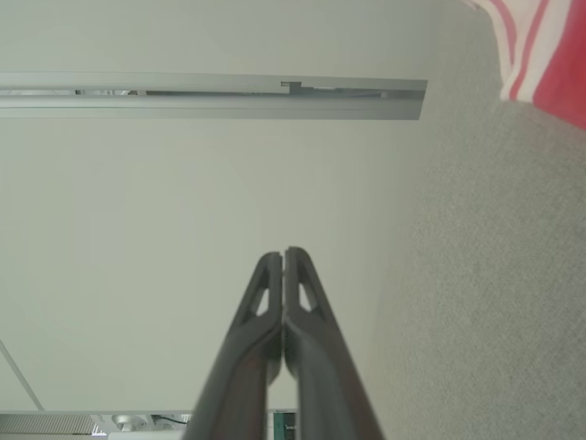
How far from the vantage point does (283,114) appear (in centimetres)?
71.4

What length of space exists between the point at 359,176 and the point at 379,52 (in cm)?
22.3

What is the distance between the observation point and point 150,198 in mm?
795

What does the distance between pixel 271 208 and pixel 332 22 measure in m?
0.36

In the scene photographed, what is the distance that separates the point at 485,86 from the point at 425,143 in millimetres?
103

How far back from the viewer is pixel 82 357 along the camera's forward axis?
3.461 feet

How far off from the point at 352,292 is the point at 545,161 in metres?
0.76

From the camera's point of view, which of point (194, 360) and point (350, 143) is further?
point (194, 360)

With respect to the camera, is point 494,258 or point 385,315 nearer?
point 494,258

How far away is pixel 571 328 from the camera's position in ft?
0.60

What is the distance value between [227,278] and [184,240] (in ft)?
0.44

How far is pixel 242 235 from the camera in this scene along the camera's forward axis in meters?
0.85

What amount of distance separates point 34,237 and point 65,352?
1.230 ft

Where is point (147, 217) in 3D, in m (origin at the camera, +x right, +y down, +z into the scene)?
(-0.304, -0.004, 0.821)

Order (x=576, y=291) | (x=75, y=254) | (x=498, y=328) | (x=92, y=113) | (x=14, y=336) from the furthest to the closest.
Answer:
(x=14, y=336), (x=75, y=254), (x=92, y=113), (x=498, y=328), (x=576, y=291)

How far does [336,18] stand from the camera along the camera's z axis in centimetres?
62.7

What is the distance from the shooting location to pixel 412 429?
1.169 ft

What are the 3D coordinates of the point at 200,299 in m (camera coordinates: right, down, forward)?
(-0.223, 0.191, 0.944)

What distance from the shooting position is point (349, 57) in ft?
2.17

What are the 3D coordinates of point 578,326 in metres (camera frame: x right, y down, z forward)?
(0.127, 0.048, 0.179)

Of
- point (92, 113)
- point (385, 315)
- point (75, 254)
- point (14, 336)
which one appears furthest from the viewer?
point (14, 336)

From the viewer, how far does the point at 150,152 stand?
745 mm
